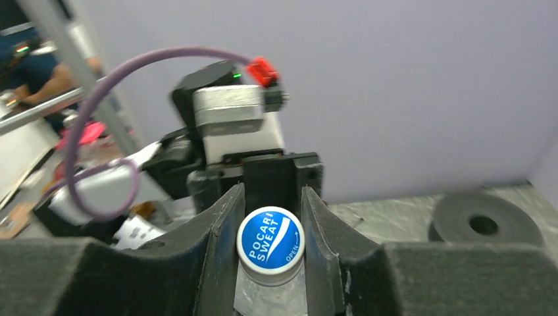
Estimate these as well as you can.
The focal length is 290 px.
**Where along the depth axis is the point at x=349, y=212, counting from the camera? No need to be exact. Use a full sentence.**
The range from the camera to the point at x=349, y=212 is 77 cm.

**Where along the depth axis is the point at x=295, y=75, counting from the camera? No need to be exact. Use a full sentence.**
The range from the camera to the point at x=295, y=75 is 60 cm.

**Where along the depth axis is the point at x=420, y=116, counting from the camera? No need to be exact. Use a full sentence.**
The range from the camera to the point at x=420, y=116 is 65 cm.

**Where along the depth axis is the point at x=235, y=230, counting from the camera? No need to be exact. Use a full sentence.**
The range from the camera to the point at x=235, y=230 is 12 cm.

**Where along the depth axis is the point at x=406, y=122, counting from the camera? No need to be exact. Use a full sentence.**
The range from the camera to the point at x=406, y=122 is 66 cm.

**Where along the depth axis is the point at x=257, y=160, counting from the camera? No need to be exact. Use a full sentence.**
The range from the camera to the point at x=257, y=160 is 21 cm.

